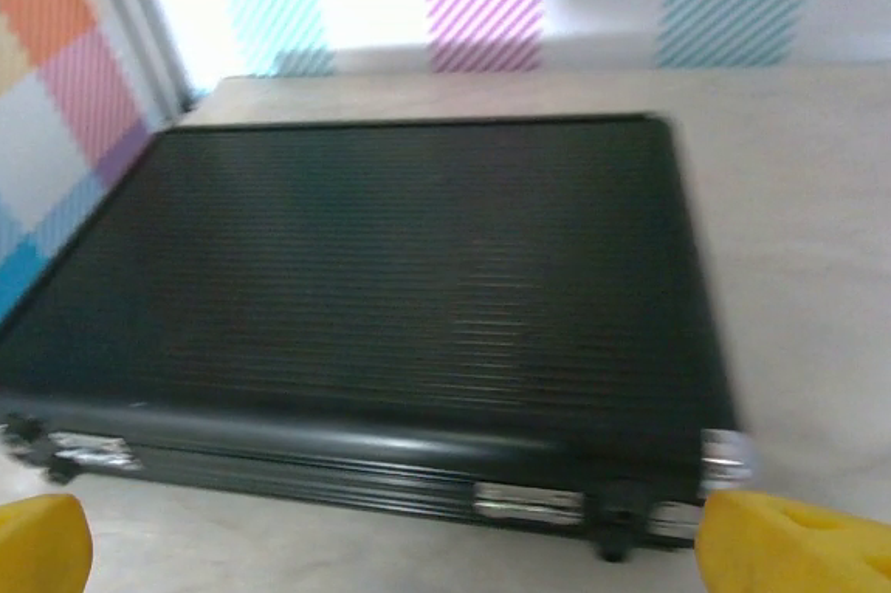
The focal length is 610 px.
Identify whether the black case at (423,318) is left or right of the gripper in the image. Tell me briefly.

Confirmed: right.

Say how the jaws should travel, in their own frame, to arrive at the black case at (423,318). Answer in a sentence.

Move 1.3 cm right, 3.4 cm down and 13.3 cm forward.

